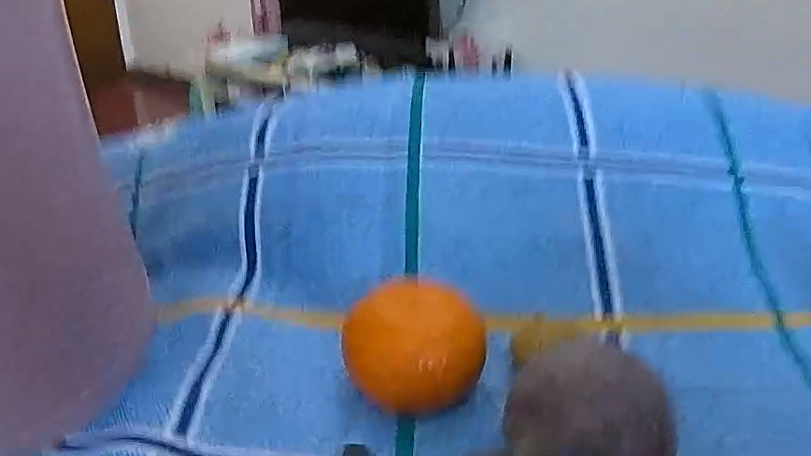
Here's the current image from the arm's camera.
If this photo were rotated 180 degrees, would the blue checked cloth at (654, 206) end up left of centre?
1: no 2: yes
2
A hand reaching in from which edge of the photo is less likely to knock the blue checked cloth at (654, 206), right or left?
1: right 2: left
2
